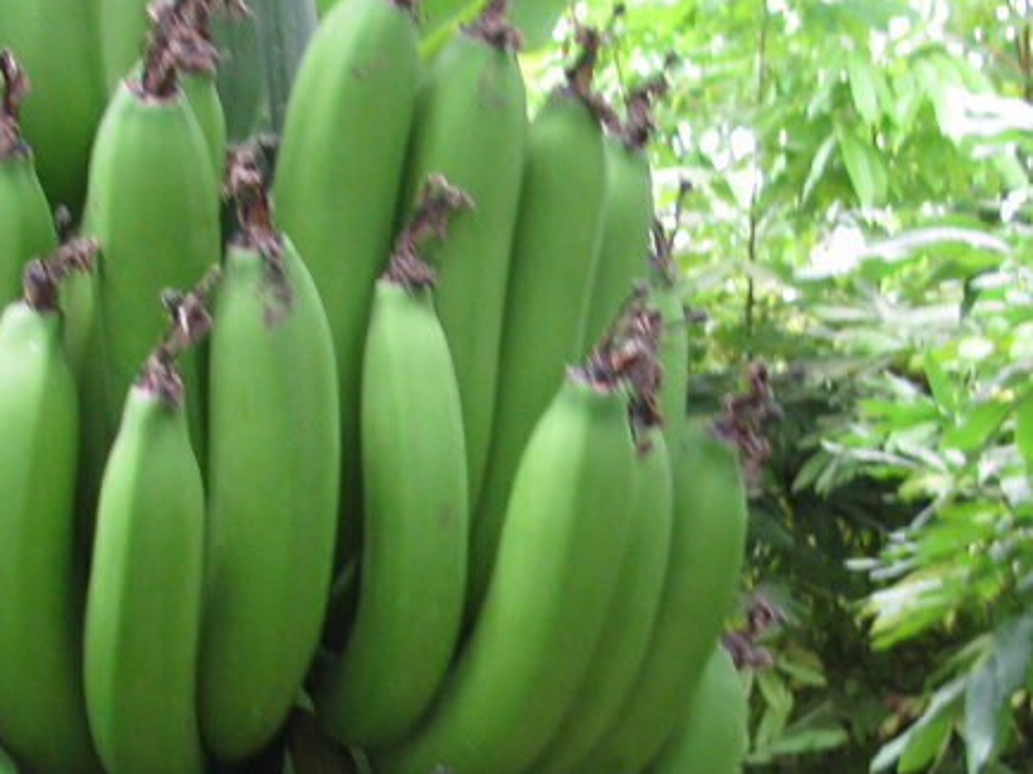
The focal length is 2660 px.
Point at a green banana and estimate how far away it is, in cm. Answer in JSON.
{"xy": [265, 484], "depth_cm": 72.8}
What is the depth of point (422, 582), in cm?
74.3
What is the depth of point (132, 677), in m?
0.72
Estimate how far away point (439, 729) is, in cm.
75.9
